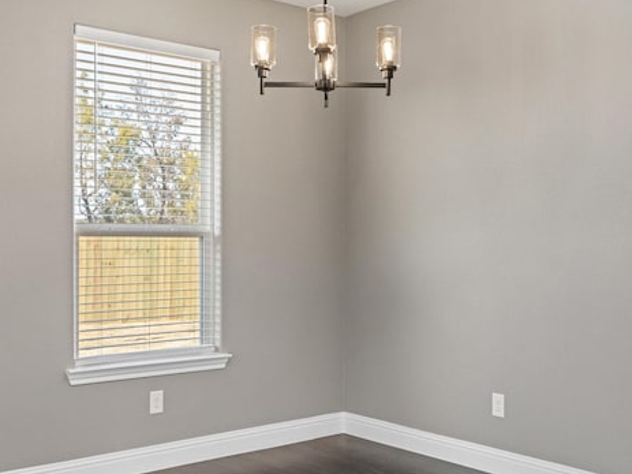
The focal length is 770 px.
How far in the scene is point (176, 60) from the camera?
424 centimetres

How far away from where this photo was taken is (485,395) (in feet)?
13.4

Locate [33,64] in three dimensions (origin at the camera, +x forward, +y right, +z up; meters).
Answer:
(3.72, -1.36, 0.83)

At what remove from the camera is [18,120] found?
3675 mm

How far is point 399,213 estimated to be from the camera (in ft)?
15.1

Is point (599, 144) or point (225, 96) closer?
point (599, 144)

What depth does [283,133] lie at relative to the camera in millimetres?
4663

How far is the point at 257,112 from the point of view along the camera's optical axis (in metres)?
4.54

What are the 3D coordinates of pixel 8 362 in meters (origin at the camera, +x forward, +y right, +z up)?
(3.63, -1.44, -0.59)

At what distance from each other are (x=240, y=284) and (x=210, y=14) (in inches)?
60.8

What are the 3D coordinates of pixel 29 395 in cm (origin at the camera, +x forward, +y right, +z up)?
(370, -137, -76)

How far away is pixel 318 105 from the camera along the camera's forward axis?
4.83 metres

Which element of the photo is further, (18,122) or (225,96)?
(225,96)

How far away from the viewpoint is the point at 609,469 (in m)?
3.51

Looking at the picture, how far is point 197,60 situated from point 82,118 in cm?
76

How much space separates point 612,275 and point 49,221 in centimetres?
268

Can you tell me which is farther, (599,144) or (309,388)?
(309,388)

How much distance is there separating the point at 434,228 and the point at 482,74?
890 millimetres

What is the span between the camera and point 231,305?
4.42 metres

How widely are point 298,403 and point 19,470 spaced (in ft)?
5.51

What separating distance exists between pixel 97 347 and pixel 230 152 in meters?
1.31
